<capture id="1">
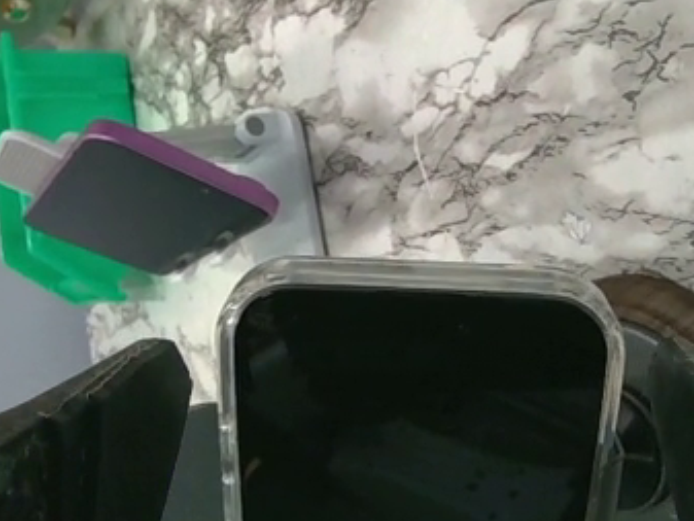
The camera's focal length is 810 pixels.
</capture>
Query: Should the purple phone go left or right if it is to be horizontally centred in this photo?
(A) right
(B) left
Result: (A) right
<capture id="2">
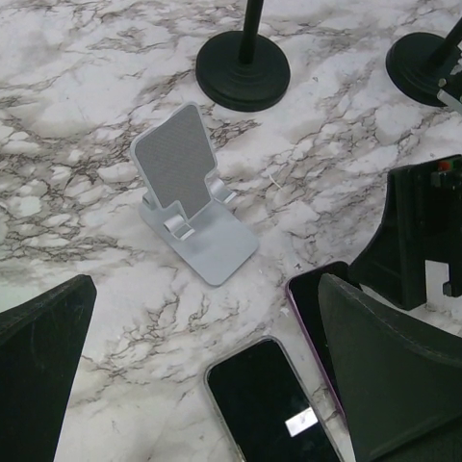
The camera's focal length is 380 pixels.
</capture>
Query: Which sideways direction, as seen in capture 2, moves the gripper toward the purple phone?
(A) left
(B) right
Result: (B) right
